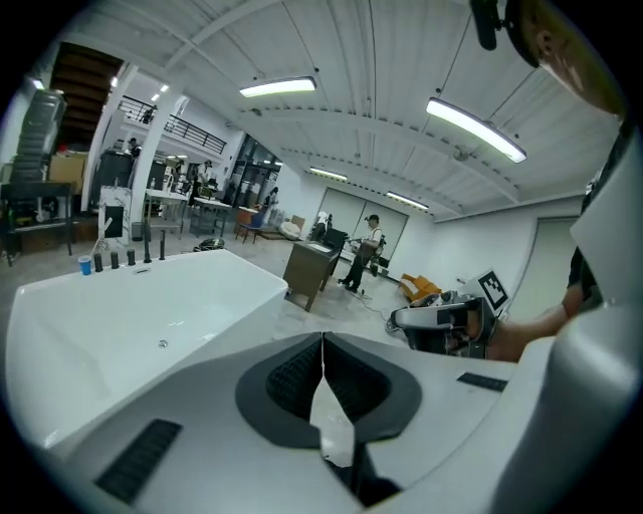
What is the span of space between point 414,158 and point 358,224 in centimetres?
255.3

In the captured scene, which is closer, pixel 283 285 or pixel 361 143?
pixel 283 285

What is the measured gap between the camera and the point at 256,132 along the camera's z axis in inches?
117.61

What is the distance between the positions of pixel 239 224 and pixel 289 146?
8.382 ft

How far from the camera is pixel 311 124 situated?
2.372 meters

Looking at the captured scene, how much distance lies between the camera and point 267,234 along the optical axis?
4.719 metres

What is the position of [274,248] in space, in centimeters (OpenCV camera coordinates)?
(-117.7, -28.1, 393.2)

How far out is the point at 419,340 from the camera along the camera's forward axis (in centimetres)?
19.5

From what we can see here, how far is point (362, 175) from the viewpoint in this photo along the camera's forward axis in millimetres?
3669

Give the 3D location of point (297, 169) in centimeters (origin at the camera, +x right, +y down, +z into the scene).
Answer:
(-69.4, -294.3, 451.2)

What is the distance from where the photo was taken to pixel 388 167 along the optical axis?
3.043 m

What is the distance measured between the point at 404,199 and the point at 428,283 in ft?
7.613

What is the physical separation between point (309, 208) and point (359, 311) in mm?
3727

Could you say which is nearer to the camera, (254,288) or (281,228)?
(254,288)

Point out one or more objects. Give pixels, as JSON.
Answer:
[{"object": "bathtub", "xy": [122, 322]}]

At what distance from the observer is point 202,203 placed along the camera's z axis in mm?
2466

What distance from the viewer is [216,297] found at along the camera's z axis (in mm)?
666

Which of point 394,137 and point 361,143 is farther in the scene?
point 361,143
